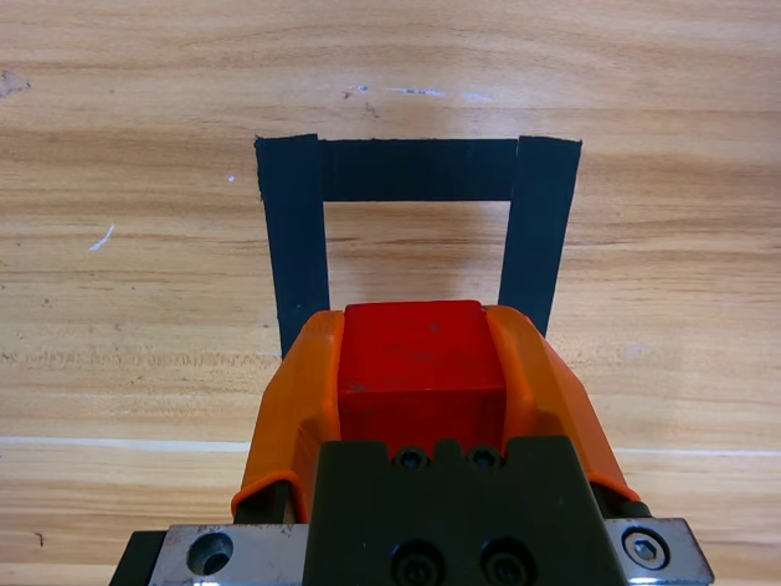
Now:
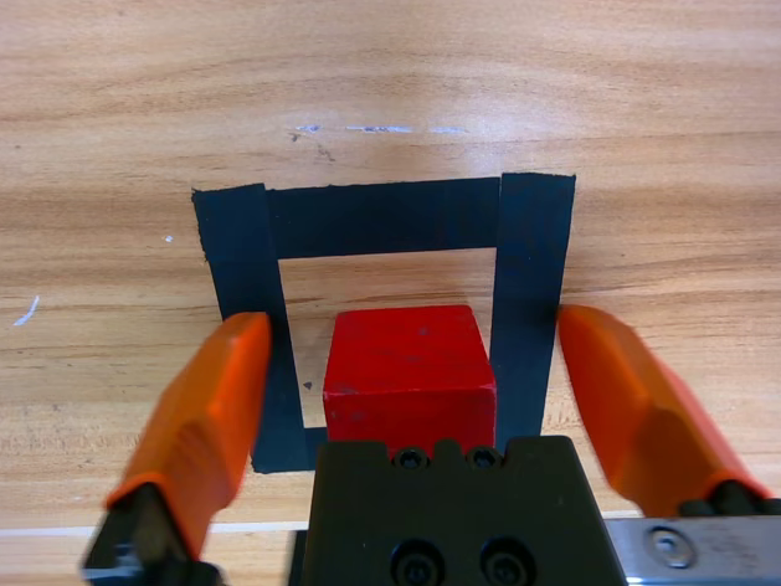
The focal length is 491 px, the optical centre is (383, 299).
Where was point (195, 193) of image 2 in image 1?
[258, 139]
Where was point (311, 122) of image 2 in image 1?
[361, 83]
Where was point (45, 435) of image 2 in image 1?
[105, 352]
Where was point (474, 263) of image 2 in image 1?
[491, 214]
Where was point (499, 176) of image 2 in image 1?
[517, 139]
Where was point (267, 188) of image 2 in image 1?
[320, 138]
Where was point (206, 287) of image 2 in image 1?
[259, 223]
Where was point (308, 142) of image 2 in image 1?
[357, 100]
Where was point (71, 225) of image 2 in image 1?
[149, 162]
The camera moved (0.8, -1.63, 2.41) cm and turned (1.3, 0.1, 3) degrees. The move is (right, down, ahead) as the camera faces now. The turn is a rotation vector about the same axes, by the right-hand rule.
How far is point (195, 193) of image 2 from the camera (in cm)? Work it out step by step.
Same point in image 1: (258, 139)
Lens distortion: small
Without the rotation = (258, 139) rotated by (-1.3, -0.1, -3) degrees = (250, 158)
Parallax in x = 250 - 195 = 55 px
Pixels from centre = 250 - 383 = -133 px
Depth = (focal length * move right - pixels from centre * move ahead) / parallax = (491 * 0.8 - (-133) * 2.41) / 55 = (392.8 - (-320.53)) / 55 = 713.33 / 55 = 13.0 cm
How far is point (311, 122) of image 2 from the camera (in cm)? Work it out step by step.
Same point in image 1: (361, 83)
Lens distortion: small
Without the rotation = (361, 83) rotated by (-1.3, -0.1, -3) degrees = (349, 98)
Parallax in x = 349 - 311 = 38 px
Pixels from centre = 349 - 383 = -34 px
Depth = (focal length * move right - pixels from centre * move ahead) / parallax = (491 * 0.8 - (-34) * 2.41) / 38 = (392.8 - (-81.94)) / 38 = 474.74 / 38 = 12.5 cm
